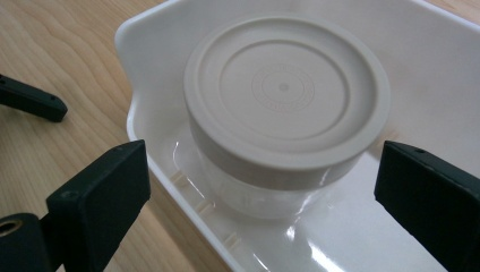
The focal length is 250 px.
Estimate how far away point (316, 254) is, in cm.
14.5
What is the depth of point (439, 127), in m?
0.143
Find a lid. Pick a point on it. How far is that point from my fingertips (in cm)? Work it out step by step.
Where the fingertips would meet: pixel (259, 150), depth ≈ 11.2 cm
Lid: pixel (286, 91), depth ≈ 9.8 cm
Ahead = object depth − fingertip depth = 9.8 − 11.2 = -1.4 cm
Right of the fingertips ≈ 1.0 cm
Down from the fingertips ≈ -2.4 cm
Straight-line distance = √(ahead² + right² + down²) = √((-1.4)² + 1.0² + (-2.4)²) = 3.0 cm
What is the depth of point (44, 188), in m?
0.166
